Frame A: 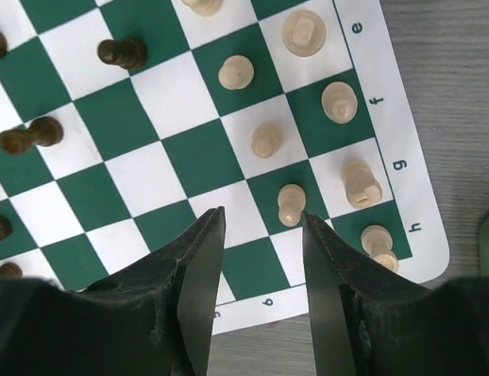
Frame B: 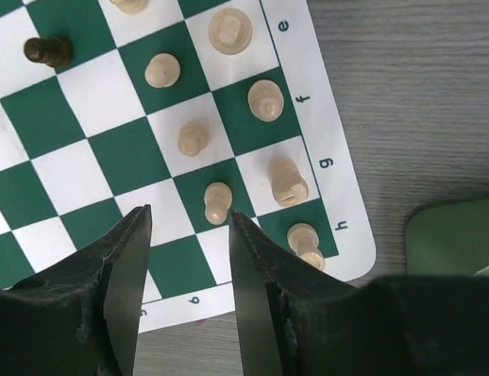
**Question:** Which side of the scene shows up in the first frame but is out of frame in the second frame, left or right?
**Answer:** left

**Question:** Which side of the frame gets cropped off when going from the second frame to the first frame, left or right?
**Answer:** right

